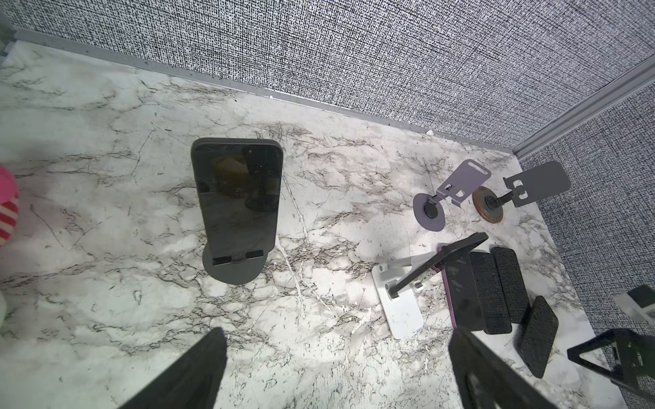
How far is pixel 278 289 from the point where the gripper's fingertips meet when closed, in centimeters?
25.4

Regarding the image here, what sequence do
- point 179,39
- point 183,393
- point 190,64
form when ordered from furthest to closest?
point 190,64
point 179,39
point 183,393

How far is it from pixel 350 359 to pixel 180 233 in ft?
0.944

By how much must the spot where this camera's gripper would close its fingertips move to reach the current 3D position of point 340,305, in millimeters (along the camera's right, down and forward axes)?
(5, 86, 257)

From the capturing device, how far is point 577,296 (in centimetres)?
56.8

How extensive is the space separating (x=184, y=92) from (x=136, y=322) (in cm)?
33.7

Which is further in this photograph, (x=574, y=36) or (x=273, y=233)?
(x=574, y=36)

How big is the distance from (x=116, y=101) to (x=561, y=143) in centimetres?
105.1

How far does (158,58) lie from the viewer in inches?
16.24

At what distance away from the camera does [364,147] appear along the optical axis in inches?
19.56

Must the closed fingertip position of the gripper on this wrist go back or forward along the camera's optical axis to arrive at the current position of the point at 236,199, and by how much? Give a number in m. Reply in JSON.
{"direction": "forward", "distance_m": 0.123}

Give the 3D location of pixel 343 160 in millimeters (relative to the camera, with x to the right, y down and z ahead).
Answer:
(13, -93, 462)

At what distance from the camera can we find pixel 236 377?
10.79 inches

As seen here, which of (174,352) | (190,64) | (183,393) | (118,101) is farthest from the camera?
(190,64)

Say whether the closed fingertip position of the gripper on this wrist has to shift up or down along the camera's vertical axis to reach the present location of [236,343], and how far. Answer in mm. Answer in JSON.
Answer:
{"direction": "down", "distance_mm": 106}

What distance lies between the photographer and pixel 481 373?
0.235 feet

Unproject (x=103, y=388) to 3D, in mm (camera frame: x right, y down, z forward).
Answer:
(-240, 171, 234)

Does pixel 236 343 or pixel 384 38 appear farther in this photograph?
pixel 384 38

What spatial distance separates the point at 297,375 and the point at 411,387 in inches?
6.89

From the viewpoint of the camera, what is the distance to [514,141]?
2.418 feet

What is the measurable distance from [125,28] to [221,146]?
39.7cm

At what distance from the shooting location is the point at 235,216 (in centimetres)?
23.1

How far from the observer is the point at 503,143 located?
0.735 meters

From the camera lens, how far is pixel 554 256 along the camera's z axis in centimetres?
59.6

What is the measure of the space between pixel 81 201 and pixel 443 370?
0.558 m

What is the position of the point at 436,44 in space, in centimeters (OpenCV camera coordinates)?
(19.7, -30.8, 45.4)

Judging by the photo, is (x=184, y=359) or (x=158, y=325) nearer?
(x=184, y=359)
